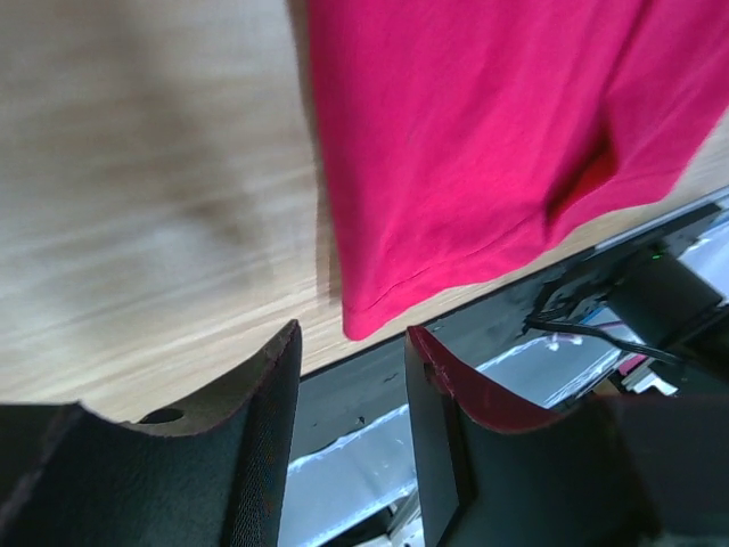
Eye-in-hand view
Straight-line distance, the surface at (679, 120) to the surface at (526, 203)?
Options: 0.09 m | 0.16 m | 0.05 m
0.09 m
Who is nearer to the camera, the surface at (272, 321) or the surface at (83, 270)?
Options: the surface at (272, 321) | the surface at (83, 270)
the surface at (83, 270)
Give the depth of the surface at (281, 354) relative to the camera.
Options: 0.05 m | 0.11 m
0.11 m
From where the camera is, is the surface at (488, 158) the more distant one compared to the surface at (679, 120)?
Options: Yes | No
No
Camera-to-surface at (526, 203) range?
Options: 0.20 m | 0.13 m
0.20 m
